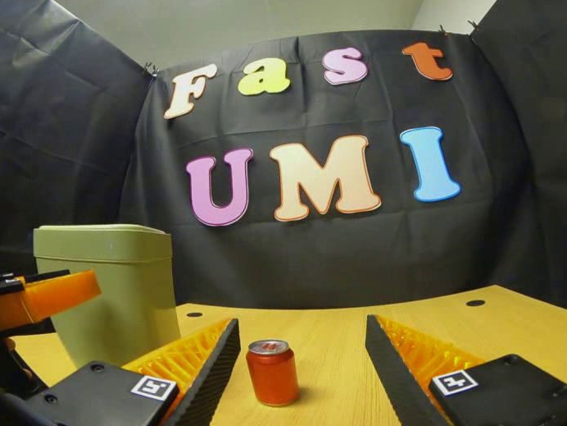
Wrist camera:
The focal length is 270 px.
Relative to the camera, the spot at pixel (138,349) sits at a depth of 26.4 cm.
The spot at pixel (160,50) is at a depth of 156.5 cm.
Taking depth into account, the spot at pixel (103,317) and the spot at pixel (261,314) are 64.0 cm apart.
